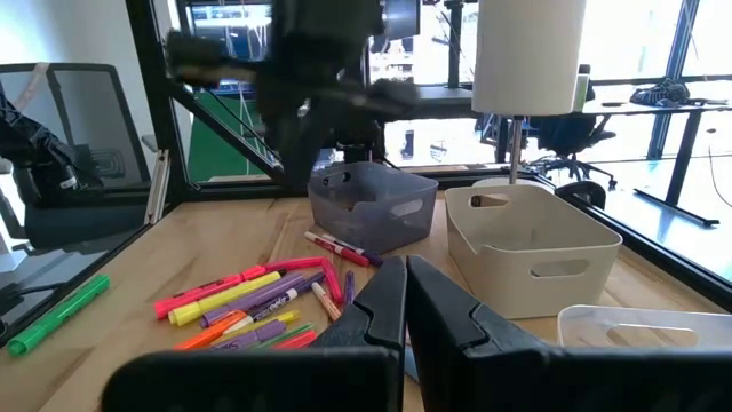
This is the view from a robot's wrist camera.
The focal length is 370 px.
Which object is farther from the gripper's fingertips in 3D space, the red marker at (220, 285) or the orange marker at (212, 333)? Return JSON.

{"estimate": "red marker"}

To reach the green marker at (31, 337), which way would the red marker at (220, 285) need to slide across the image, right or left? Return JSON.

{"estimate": "left"}

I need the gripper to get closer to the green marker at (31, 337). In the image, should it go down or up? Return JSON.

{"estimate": "down"}

